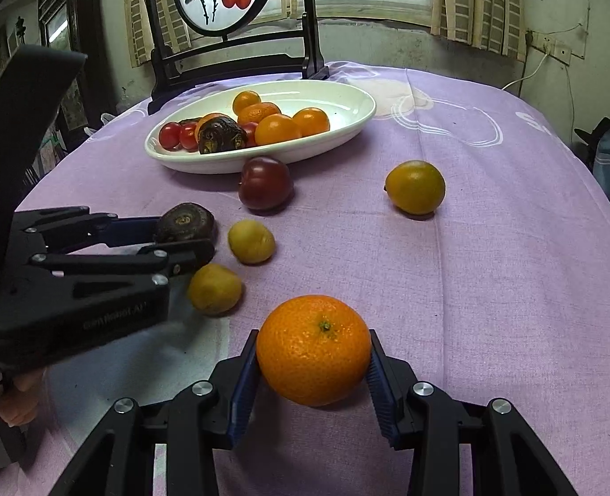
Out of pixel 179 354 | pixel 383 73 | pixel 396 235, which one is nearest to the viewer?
pixel 179 354

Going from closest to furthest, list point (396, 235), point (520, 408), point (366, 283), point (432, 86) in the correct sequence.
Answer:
point (520, 408), point (366, 283), point (396, 235), point (432, 86)

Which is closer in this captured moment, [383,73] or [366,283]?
[366,283]

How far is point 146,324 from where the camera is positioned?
9.0 centimetres

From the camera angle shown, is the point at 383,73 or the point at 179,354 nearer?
the point at 179,354

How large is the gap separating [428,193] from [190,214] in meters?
0.15

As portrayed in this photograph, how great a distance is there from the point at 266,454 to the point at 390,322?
3.40 inches

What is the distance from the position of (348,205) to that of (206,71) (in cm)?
49.1

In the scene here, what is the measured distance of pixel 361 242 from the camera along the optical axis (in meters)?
0.17

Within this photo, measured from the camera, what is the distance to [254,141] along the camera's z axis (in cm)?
21.9

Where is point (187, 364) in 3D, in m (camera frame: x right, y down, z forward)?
(-0.060, 0.058, 0.121)

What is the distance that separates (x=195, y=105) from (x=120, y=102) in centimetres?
142.7

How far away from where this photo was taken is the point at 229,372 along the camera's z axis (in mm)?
84

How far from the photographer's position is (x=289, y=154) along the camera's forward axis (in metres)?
0.20

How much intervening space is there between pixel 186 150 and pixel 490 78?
3.574 ft

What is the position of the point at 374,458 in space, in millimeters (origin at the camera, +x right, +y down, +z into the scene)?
(28, 85, 85)

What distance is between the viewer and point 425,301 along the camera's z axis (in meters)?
0.13

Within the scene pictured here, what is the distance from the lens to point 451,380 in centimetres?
10.2

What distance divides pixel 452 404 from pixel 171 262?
13.5cm

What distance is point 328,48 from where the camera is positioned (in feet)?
2.84

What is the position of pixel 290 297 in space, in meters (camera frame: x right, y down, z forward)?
(-0.008, 0.026, 0.145)

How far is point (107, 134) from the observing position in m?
0.41

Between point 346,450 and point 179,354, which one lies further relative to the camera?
point 179,354
